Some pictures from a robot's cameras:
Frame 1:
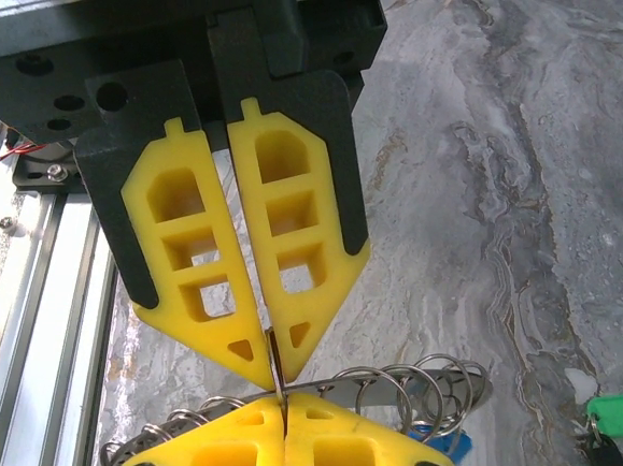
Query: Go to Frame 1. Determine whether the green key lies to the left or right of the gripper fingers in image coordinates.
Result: right
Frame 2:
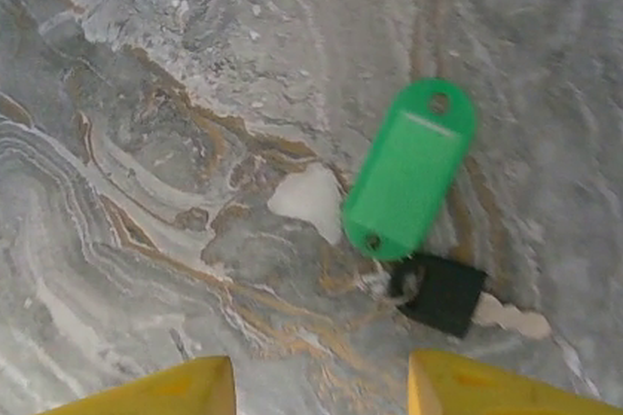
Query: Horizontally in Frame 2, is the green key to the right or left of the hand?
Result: right
